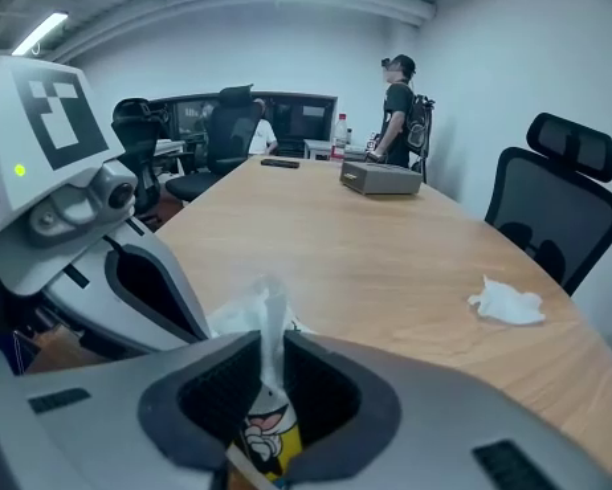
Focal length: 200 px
**I want the one farther from the camera, the point at (209,191) or the person at (399,113). Answer in JSON.**
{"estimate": "person at (399,113)"}

**whats closer to the camera the point at (337,221) or the point at (305,134)
Answer in JSON.**
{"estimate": "point at (337,221)"}

**Which one's nearer, the point at (359,107) or the point at (255,175)? Answer in JSON.**
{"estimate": "point at (255,175)"}

